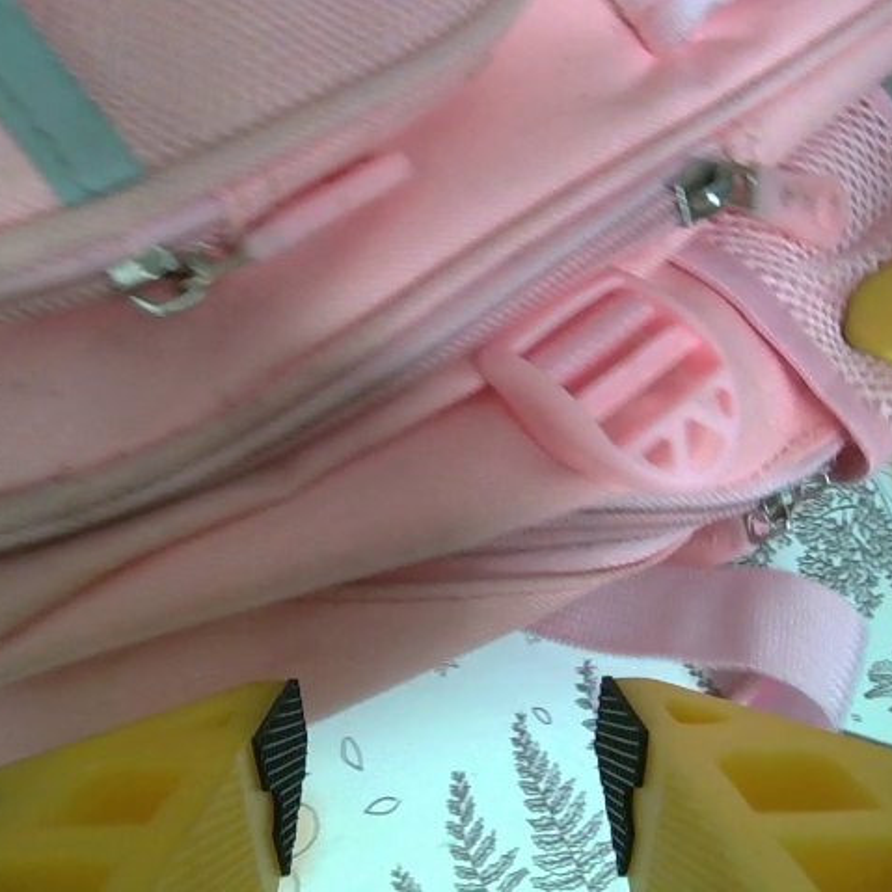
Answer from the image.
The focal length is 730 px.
hand lateral shift for the pink plastic buckle at <609, 378>: 2.5 cm right
sideways and up-down end effector shift to the bag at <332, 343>: 1.7 cm left and 4.0 cm up
Gripper-view vertical move to the pink plastic buckle at <609, 378>: Up
forward gap from the jaw tips along the gripper's pointing direction to the bag: 3.1 cm
gripper advance to level with the pink plastic buckle at <609, 378>: 3.9 cm
